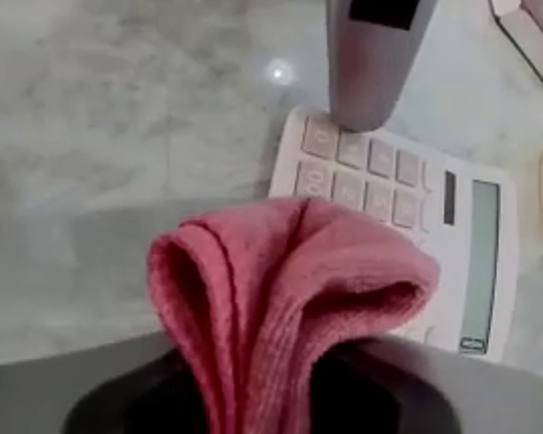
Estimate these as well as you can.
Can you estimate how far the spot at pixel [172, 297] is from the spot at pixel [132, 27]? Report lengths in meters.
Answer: About 0.107 meters.
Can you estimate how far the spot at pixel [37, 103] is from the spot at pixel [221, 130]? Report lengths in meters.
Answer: About 0.073 meters.
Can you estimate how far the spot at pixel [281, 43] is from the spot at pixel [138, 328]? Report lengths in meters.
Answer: About 0.144 meters.
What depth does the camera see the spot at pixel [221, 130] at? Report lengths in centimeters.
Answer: I'd estimate 12.4 centimeters.
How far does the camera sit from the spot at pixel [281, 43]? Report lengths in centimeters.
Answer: The spot at pixel [281, 43] sits about 13.8 centimeters away.
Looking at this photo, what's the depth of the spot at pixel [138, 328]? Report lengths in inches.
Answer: Depth: 4.2 inches.
